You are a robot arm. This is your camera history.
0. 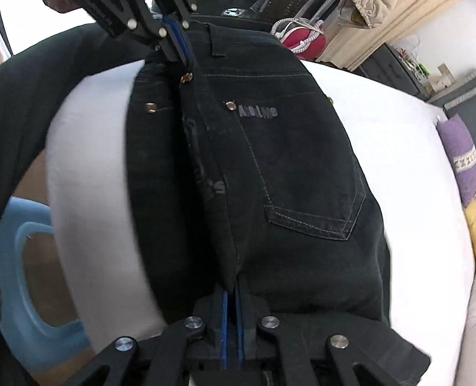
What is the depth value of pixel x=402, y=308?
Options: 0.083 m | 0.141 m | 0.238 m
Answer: 0.238 m
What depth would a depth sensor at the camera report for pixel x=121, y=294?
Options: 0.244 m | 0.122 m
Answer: 0.122 m
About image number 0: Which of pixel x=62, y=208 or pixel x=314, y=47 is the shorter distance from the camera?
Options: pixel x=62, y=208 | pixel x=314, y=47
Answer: pixel x=62, y=208
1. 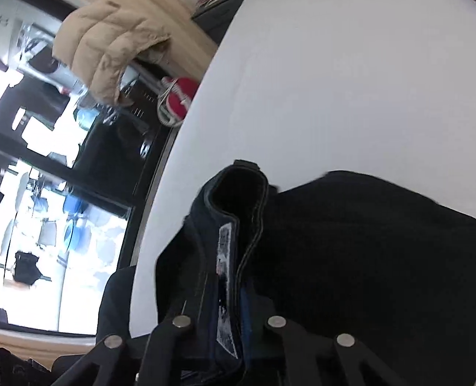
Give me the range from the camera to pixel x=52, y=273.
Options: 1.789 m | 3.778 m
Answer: 1.789 m
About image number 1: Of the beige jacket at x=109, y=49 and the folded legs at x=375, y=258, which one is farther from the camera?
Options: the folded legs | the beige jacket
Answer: the beige jacket
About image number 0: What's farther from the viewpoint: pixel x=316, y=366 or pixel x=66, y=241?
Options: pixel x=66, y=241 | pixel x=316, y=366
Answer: pixel x=66, y=241
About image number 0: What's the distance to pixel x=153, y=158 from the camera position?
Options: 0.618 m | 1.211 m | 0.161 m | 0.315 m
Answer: 0.161 m
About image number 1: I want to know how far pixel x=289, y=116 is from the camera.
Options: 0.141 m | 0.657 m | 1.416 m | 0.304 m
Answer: 0.304 m
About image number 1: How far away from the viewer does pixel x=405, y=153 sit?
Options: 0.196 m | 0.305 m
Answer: 0.196 m
